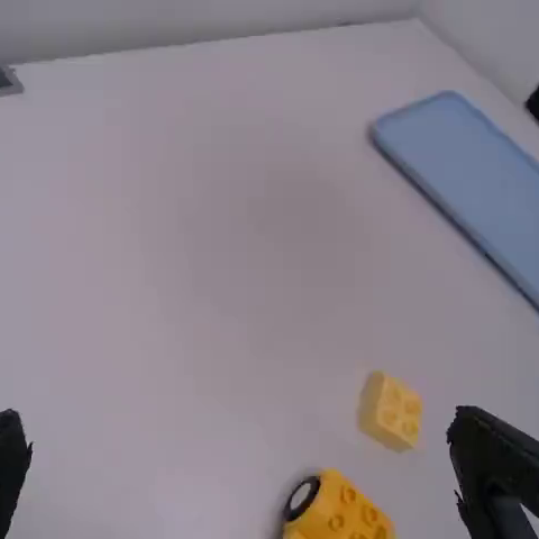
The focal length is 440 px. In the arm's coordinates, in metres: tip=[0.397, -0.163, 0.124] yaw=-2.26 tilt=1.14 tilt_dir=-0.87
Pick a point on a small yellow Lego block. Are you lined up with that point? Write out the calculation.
Small yellow Lego block: pixel (390, 407)
Going straight down, the gripper lands at: (128, 528)
Offset right in the picture: about 0.161 m
Offset up in the picture: about 0.075 m
Picture right, in the arm's axes = (cos(yaw), sin(yaw)) = (cos(-2.26), sin(-2.26)) = (-0.636, -0.772)
Picture up, in the arm's axes = (-sin(yaw), cos(yaw)) = (0.772, -0.636)
Move = offset right * picture right + offset up * picture up = 0.161 * (-0.636, -0.772) + 0.075 * (0.772, -0.636) = (-0.044, -0.172) m
Target = tip + move = (0.397, -0.163) + (-0.044, -0.172) = (0.353, -0.335) m
Distance to move = sqrt((-0.044)^2 + (-0.172)^2) = 0.178 m
Lined up (within 0.02 m)? 0.178 >= 0.02, so no
